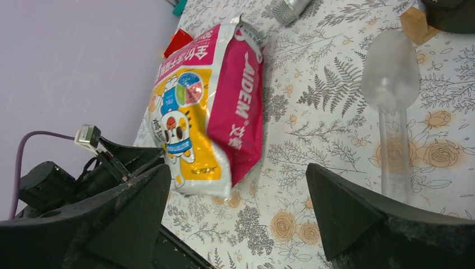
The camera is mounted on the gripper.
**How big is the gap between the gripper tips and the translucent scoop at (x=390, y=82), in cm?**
22.3 centimetres.

